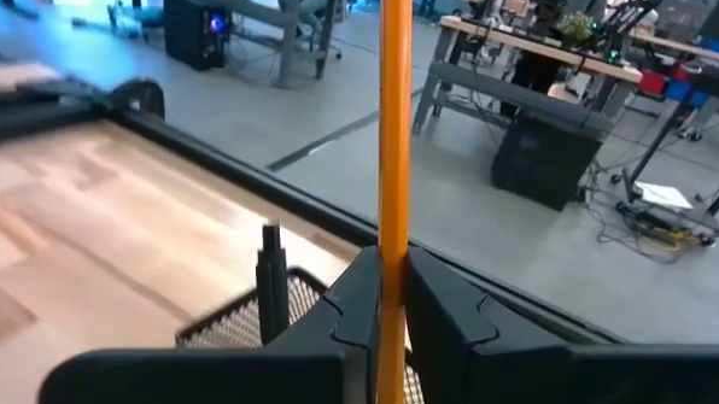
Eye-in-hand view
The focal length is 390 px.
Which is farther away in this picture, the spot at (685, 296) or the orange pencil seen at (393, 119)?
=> the spot at (685, 296)
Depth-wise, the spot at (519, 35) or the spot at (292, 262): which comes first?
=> the spot at (292, 262)
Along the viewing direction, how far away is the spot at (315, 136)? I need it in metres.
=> 2.59 metres
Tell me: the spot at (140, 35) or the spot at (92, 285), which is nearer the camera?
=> the spot at (92, 285)
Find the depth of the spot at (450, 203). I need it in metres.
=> 2.42 metres
